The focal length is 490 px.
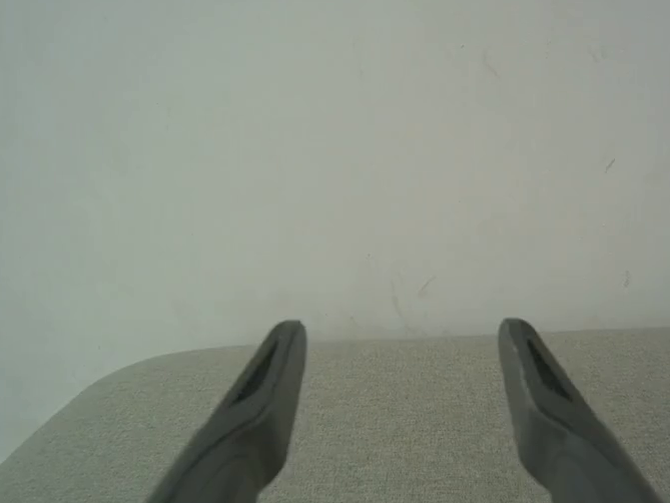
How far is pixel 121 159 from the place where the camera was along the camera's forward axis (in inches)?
23.63

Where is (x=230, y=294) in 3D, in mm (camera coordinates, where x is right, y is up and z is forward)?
(-127, -54, 644)

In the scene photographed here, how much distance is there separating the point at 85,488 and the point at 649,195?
55.3 cm

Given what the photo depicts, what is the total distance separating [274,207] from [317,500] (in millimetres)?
359

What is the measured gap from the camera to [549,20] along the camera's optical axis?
0.43 m

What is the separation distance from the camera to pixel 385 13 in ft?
1.54

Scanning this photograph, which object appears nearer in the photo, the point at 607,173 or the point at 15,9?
the point at 607,173

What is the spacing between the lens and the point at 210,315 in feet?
2.18

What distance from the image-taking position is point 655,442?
0.26 meters

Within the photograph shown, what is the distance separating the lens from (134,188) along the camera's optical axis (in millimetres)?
611

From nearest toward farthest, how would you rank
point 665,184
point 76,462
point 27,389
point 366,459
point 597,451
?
point 597,451 < point 366,459 < point 76,462 < point 665,184 < point 27,389

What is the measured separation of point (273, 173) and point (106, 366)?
0.39 metres

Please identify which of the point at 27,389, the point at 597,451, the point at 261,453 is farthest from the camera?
the point at 27,389

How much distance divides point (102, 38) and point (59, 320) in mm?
376

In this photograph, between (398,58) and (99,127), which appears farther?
(99,127)

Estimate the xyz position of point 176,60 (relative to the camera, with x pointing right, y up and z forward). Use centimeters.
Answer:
(-16.0, 19.6, 54.0)

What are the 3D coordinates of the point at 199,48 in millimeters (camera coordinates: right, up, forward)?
(-134, 205, 529)

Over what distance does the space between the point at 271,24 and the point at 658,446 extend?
486mm

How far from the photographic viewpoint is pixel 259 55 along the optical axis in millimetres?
517

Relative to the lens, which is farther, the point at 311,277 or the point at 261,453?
the point at 311,277

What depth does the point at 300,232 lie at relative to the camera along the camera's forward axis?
588 millimetres

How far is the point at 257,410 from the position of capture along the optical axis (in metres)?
0.09

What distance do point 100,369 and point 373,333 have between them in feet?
1.28
